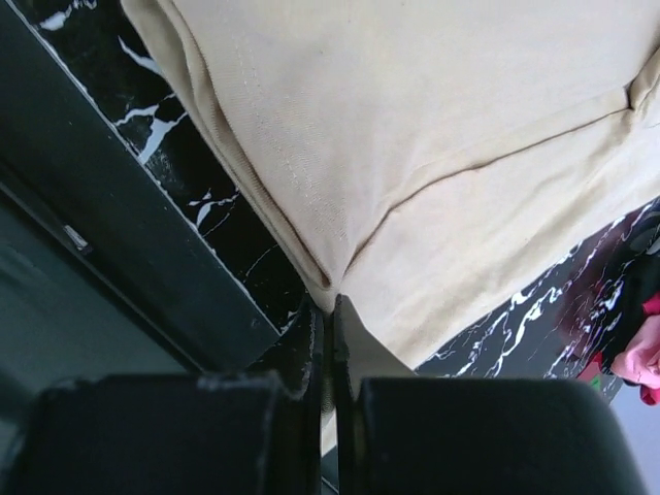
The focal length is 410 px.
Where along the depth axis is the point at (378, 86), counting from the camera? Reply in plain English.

In this image, the depth of the point at (378, 86) is roughly 198 mm.

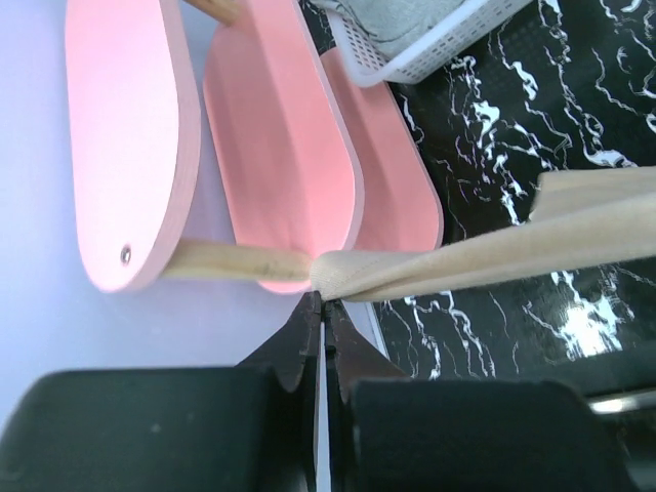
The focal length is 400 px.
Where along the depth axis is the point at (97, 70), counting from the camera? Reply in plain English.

In this image, the depth of the point at (97, 70) is roughly 330 mm.

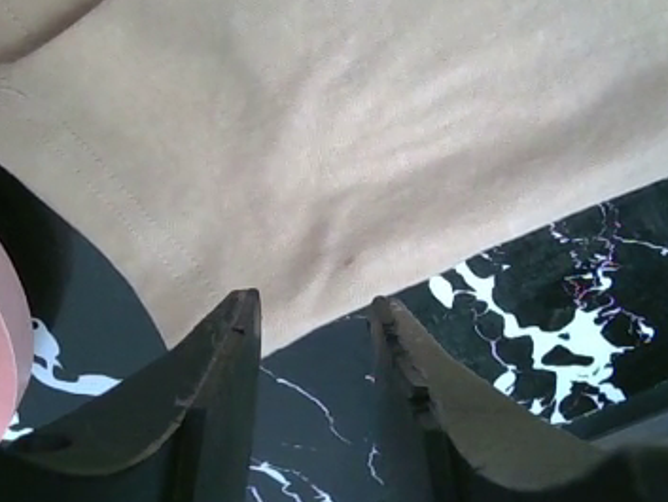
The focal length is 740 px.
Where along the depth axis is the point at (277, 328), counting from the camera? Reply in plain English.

In this image, the depth of the point at (277, 328) is roughly 234 mm.

